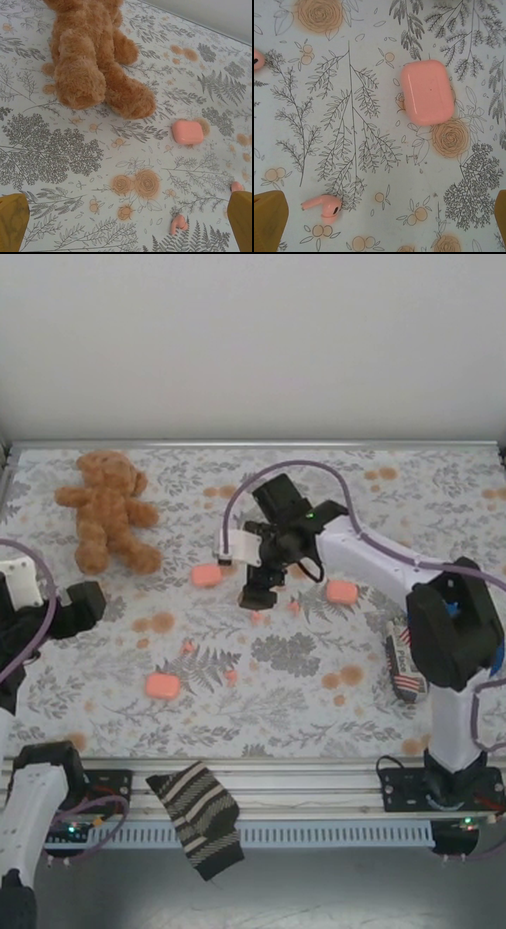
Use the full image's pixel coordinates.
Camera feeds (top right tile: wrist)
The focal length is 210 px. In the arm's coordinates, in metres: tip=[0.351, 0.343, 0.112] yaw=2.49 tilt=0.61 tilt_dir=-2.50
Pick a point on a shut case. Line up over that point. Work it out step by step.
Shut case: pixel (427, 92)
Going straight down, the gripper lands at: (371, 176)
Offset right in the image ≈ 0.048 m
Offset up in the image ≈ 0.074 m
Image right, in the arm's axes = (cos(yaw), sin(yaw)) = (cos(2.49), sin(2.49)) = (-0.795, 0.606)
Image up, in the arm's axes = (-sin(yaw), cos(yaw)) = (-0.606, -0.795)
Move = offset right * image right + offset up * image up = 0.048 * (-0.795, 0.606) + 0.074 * (-0.606, -0.795) = (-0.083, -0.030) m
Goal = tip + move = (0.351, 0.343) + (-0.083, -0.030) = (0.268, 0.313) m
Length of the move = sqrt((-0.083)^2 + (-0.030)^2) = 0.088 m
Lined up already (within 0.02 m)? 0.088 >= 0.02, so no
